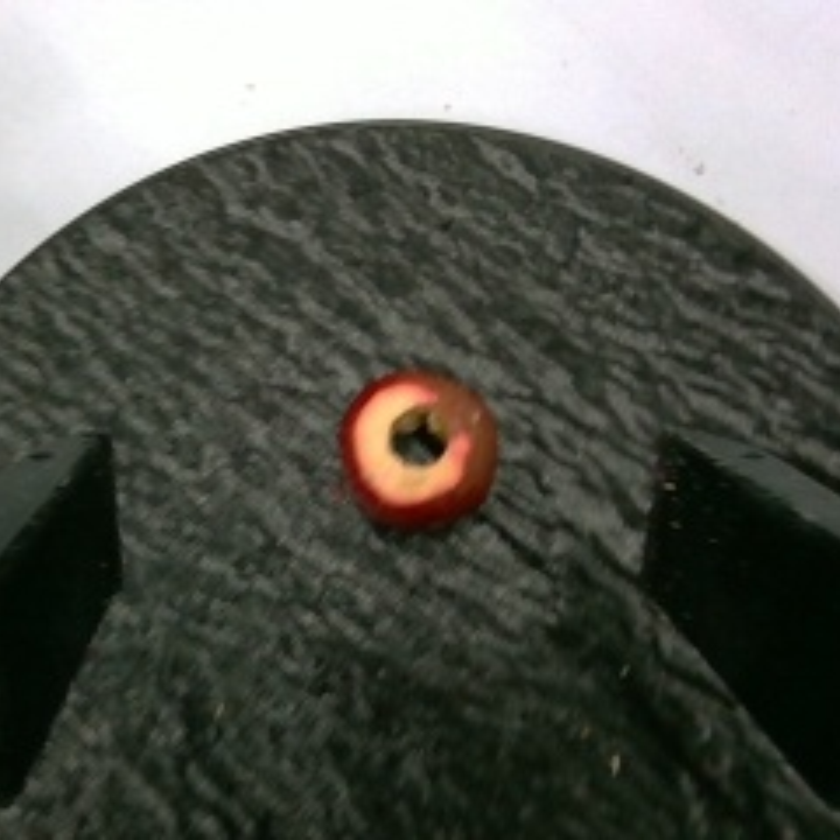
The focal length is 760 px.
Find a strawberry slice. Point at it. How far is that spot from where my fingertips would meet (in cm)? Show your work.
Where the fingertips would meet: pixel (373, 463), depth ≈ 11.2 cm
Strawberry slice: pixel (376, 474), depth ≈ 13.5 cm
Ahead = object depth − fingertip depth = 13.5 − 11.2 = 2.3 cm
Right of the fingertips ≈ 0.2 cm
Down from the fingertips ≈ 0.3 cm
Total distance = √(ahead² + right² + down²) = √(2.3² + 0.2² + 0.3²) = 2.3 cm
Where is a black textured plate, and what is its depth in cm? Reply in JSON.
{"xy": [274, 299], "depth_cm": 15.9}
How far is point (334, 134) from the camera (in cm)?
15.7
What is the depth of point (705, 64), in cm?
17.2
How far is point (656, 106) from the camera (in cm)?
17.1
